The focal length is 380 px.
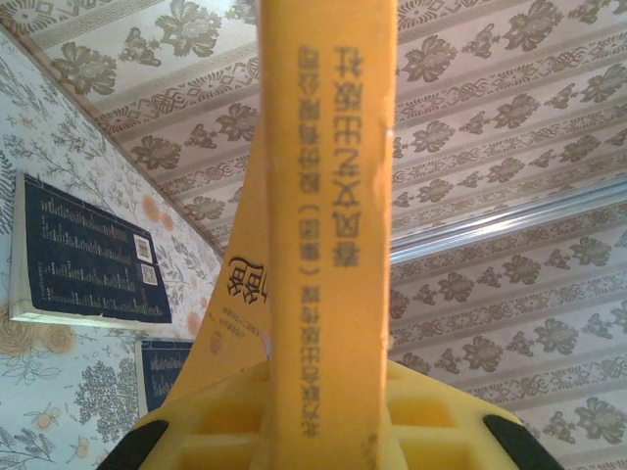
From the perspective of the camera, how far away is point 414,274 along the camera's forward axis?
0.83 metres

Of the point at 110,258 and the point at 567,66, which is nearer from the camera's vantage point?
the point at 110,258

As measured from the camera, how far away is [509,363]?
68.8 cm

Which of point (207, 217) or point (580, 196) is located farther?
point (580, 196)

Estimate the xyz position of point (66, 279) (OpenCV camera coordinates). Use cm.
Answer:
(-22.5, 3.9, 34.0)

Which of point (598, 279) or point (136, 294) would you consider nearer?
point (136, 294)

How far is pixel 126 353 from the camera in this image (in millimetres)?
414

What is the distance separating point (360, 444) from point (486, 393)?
731 millimetres

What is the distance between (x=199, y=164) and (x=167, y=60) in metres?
0.17

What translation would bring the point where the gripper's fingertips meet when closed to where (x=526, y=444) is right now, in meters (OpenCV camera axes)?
(0.030, -0.003, -0.037)

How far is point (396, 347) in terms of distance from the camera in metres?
0.76

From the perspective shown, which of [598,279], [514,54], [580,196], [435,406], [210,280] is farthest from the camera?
[580,196]

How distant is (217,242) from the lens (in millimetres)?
760

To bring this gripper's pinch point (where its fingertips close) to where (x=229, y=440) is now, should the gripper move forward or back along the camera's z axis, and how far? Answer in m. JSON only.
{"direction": "back", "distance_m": 0.035}

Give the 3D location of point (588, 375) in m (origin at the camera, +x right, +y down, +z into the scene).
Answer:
(0.466, 0.240, 0.649)

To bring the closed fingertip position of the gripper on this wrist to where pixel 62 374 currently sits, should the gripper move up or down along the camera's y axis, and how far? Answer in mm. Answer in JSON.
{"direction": "down", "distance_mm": 87}

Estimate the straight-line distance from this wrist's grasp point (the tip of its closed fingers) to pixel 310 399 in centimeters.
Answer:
4.4

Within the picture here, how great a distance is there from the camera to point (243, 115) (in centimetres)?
53.5

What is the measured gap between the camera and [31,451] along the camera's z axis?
28.6 centimetres

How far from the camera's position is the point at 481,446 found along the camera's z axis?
56 mm

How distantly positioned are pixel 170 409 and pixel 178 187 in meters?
0.60

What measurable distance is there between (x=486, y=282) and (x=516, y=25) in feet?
1.56

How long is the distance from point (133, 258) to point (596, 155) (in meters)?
0.82

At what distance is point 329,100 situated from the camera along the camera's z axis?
47 mm

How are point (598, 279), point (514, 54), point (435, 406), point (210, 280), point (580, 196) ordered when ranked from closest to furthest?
1. point (435, 406)
2. point (514, 54)
3. point (210, 280)
4. point (598, 279)
5. point (580, 196)

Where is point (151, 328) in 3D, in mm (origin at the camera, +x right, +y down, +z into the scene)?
(-205, 115, 469)

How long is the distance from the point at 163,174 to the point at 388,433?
608 mm
